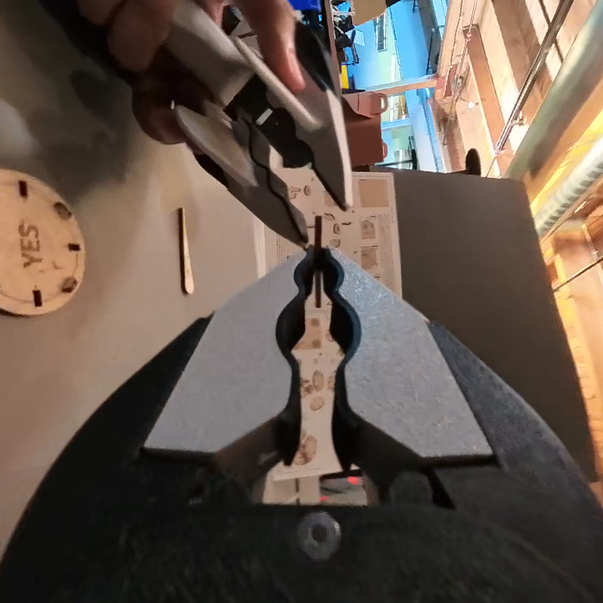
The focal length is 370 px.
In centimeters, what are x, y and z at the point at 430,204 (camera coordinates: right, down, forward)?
(19.4, -14.8, 53.2)

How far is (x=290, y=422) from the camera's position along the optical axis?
0.072 metres

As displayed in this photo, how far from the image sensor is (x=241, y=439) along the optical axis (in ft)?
0.223

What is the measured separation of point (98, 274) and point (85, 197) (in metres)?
0.036

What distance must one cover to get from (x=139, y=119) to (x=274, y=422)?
0.180m

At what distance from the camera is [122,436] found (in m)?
0.070

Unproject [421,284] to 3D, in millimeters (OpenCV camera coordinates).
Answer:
(167, -25, 498)

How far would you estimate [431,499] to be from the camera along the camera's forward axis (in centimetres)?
5.8

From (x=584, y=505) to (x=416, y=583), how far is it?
3.2 centimetres

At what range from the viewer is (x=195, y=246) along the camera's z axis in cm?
27.7

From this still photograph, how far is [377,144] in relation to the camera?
2361 millimetres

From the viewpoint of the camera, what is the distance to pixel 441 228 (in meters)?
0.526

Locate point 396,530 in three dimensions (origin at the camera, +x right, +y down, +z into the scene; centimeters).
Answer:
(1.3, 3.1, 5.1)

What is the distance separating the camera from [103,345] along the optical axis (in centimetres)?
17.7

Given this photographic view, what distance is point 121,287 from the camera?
0.629 feet
